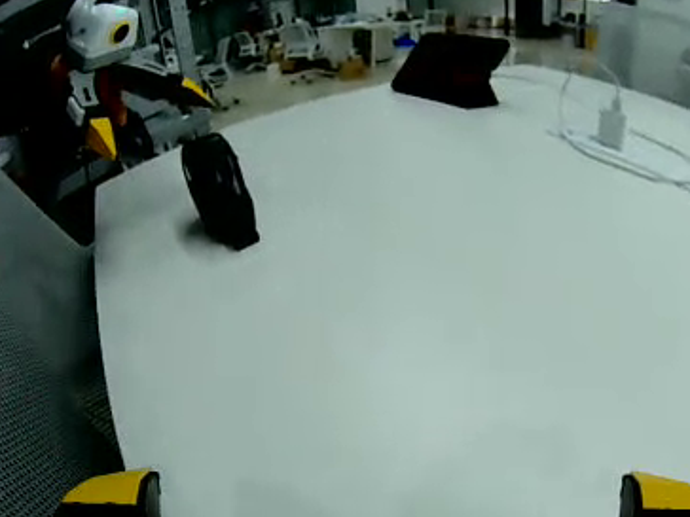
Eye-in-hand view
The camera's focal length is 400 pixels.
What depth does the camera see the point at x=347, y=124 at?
570 mm

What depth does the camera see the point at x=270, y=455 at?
177 mm

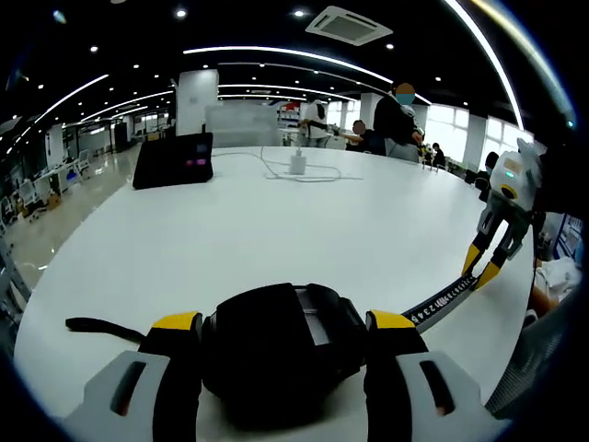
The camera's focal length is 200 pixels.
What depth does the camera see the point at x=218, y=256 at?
227 mm

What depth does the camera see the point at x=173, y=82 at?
3470 mm

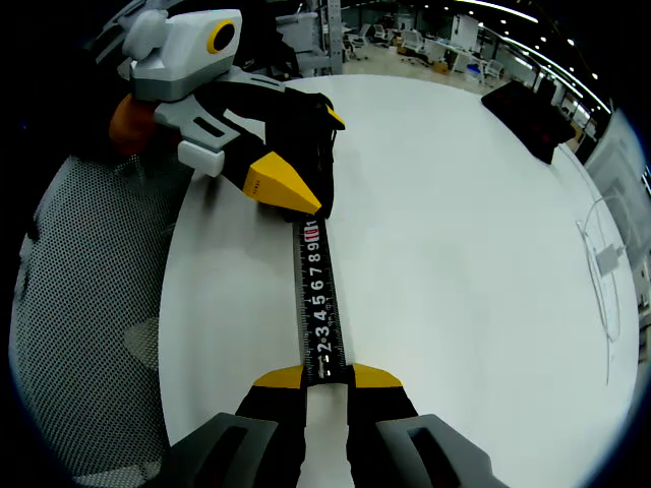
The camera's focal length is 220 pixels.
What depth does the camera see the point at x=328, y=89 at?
299 mm

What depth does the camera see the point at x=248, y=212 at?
181 mm

